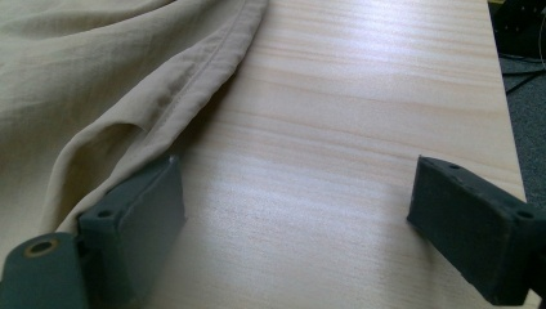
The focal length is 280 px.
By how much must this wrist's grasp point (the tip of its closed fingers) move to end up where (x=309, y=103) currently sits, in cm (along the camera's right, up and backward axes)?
(0.8, 2.9, -1.1)

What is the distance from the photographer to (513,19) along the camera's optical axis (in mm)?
1034

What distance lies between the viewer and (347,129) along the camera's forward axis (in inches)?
4.61

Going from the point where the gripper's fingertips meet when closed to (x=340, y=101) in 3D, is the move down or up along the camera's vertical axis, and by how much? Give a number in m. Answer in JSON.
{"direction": "up", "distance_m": 0.030}

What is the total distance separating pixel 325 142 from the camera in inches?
4.50

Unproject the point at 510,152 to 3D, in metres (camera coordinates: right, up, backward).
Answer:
(0.096, 0.001, -0.112)

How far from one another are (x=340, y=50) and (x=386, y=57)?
2.3 centimetres

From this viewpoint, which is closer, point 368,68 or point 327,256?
point 327,256

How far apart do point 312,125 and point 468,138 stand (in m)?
0.065

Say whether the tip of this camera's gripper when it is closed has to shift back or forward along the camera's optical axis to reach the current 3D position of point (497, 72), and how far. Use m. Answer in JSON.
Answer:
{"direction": "forward", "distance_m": 0.020}

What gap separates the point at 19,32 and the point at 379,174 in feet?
0.617

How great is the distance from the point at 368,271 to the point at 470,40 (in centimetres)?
13.0

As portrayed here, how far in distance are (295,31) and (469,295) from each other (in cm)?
13.6

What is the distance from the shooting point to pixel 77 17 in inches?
5.83

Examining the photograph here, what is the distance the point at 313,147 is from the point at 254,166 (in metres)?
0.025

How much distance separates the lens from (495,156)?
111 mm

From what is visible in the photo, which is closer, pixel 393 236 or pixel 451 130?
pixel 393 236

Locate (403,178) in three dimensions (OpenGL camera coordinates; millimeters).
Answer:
(51, -9, -108)

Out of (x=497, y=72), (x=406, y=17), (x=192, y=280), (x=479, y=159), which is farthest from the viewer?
(x=406, y=17)

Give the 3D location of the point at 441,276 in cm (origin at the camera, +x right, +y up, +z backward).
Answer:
(5.6, -4.0, -9.2)

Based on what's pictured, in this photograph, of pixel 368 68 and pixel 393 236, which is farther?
pixel 368 68

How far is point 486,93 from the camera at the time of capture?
0.126 metres

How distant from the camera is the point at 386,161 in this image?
0.110 m

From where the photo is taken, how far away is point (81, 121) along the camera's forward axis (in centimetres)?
11.7

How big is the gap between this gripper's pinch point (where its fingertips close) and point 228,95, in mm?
42

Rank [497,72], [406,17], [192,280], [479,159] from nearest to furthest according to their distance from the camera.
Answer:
[192,280]
[479,159]
[497,72]
[406,17]

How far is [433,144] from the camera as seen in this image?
0.114 metres
